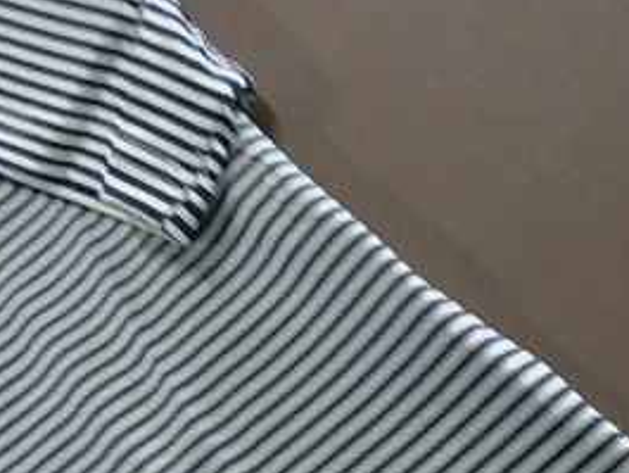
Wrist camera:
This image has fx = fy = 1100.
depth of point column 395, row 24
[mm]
366 mm

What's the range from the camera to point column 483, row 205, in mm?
341 mm

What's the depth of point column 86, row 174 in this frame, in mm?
392 mm

